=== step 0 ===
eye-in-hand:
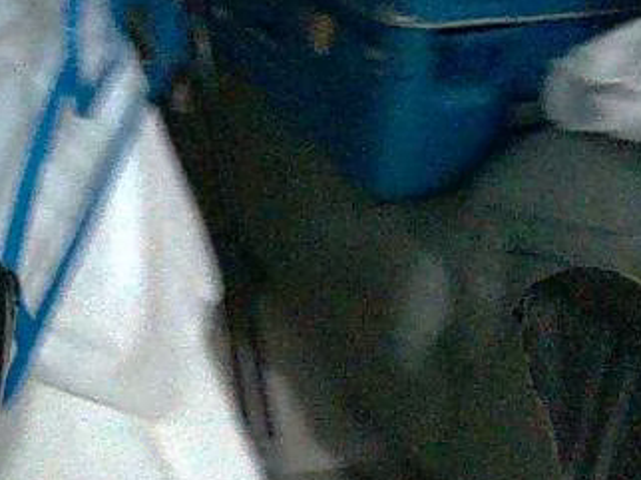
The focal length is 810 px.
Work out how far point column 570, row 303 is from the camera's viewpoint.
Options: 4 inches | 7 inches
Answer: 4 inches
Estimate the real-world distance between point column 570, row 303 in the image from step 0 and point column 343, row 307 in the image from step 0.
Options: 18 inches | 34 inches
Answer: 34 inches
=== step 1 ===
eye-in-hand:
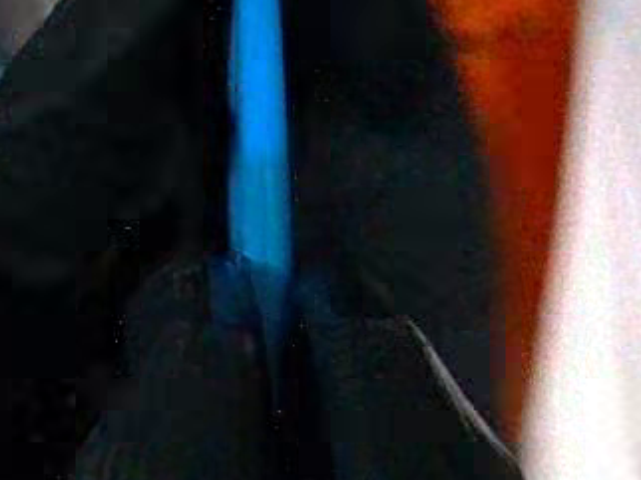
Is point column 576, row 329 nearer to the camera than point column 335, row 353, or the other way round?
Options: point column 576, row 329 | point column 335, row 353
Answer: point column 335, row 353
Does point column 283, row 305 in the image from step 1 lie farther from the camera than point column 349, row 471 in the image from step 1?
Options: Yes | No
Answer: Yes
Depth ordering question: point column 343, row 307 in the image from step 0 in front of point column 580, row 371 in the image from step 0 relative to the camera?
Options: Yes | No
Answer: No
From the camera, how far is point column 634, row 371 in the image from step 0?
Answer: 3 inches
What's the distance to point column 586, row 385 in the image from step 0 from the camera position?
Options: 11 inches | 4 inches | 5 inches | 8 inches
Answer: 4 inches
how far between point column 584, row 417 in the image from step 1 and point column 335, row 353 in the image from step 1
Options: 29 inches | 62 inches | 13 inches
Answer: 29 inches
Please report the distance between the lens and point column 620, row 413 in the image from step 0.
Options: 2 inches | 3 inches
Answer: 3 inches
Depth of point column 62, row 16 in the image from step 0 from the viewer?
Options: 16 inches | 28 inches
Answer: 16 inches
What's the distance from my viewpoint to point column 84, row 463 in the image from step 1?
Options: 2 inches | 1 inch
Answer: 2 inches
